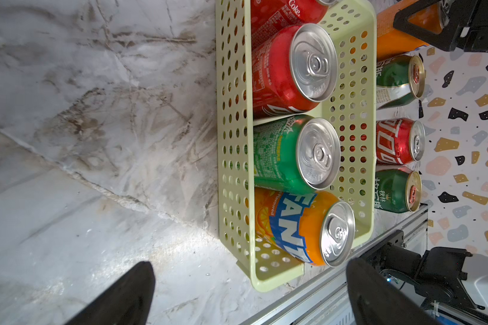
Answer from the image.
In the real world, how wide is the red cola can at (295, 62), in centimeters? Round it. About 7 centimeters.
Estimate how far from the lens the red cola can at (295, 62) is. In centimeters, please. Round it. It's 15 centimeters away.
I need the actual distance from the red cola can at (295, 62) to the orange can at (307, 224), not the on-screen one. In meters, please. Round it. I'd say 0.12 meters.
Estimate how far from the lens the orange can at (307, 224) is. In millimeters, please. Depth: 168 millimeters.
